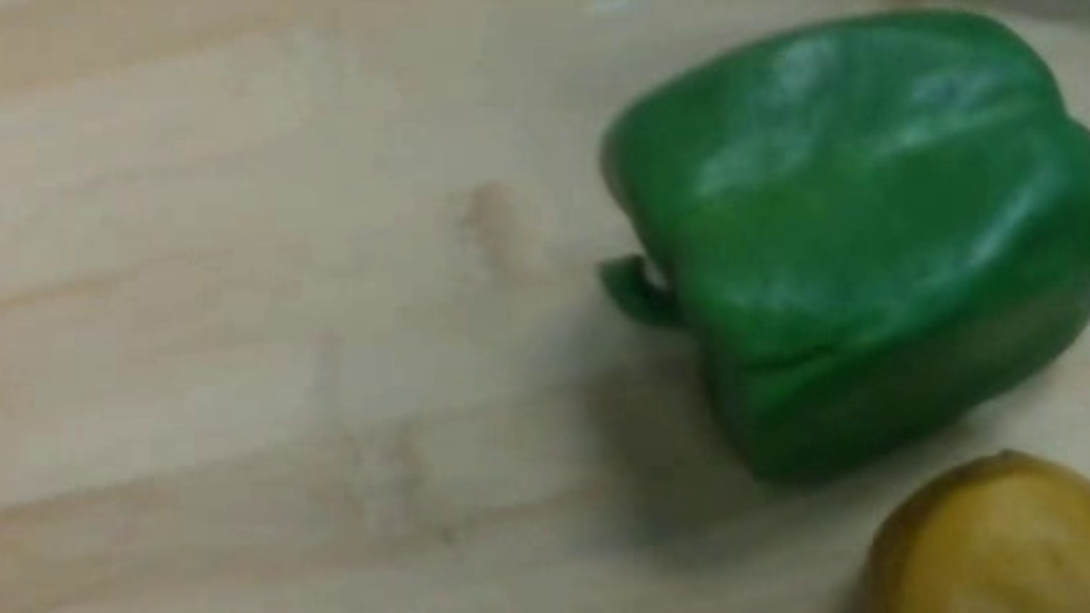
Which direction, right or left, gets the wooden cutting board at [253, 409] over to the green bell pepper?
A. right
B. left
A
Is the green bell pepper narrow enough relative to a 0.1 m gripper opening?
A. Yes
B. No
A
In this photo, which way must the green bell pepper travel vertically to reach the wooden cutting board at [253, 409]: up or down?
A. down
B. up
A
